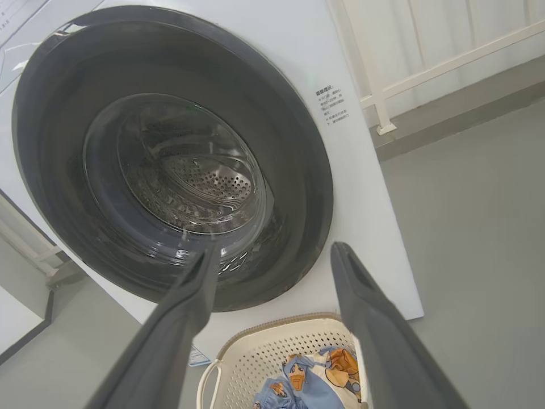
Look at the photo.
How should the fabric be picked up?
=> Pinch a loose fold gently and lift it straight up, clear of the rim.
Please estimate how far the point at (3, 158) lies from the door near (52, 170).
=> 108mm.
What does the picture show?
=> A two-fingered gripper is in front of a white front-loading machine with a dark round door, above a pale basket of patterned fabric on a grey floor.
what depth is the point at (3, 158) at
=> 445mm.
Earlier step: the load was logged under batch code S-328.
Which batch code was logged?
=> Batch code S-328
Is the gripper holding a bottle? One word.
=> No
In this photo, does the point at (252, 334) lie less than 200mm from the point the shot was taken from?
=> No.
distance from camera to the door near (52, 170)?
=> 424mm.
